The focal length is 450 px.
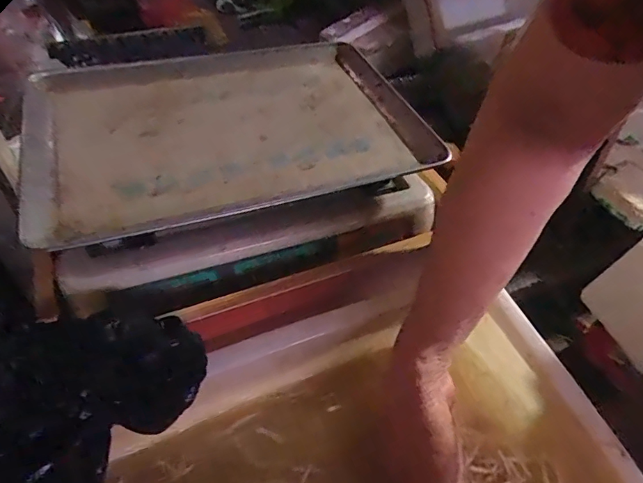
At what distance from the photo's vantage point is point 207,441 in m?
0.376

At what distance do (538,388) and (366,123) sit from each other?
0.278 metres

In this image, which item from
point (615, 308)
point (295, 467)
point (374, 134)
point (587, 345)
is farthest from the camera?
point (587, 345)

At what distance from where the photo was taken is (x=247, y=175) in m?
0.370

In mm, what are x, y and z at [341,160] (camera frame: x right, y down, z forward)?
(17, -70, 392)

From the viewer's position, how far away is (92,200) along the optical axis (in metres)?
0.345

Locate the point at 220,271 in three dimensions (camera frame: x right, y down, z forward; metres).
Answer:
(-0.080, 0.023, 0.360)

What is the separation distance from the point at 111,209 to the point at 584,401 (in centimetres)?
39.7

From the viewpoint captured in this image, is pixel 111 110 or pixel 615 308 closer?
pixel 111 110

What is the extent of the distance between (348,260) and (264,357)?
0.101 meters

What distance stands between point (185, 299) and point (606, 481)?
0.347 meters

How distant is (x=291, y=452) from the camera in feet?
1.245

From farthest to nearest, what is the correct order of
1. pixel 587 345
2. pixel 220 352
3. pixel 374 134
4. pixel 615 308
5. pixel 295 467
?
pixel 587 345, pixel 615 308, pixel 374 134, pixel 295 467, pixel 220 352

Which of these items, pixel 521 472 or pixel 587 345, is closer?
pixel 521 472

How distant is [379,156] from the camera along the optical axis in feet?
1.301

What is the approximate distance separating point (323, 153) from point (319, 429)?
0.785 feet

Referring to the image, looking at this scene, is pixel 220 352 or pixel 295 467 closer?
pixel 220 352

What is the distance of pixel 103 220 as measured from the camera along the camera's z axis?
331 mm

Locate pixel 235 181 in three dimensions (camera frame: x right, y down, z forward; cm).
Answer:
(-6.9, -4.9, 36.5)

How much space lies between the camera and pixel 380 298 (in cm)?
36.9

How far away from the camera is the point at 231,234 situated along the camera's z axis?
35.5cm

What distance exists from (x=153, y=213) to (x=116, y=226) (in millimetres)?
27

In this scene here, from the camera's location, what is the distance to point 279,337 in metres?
0.347
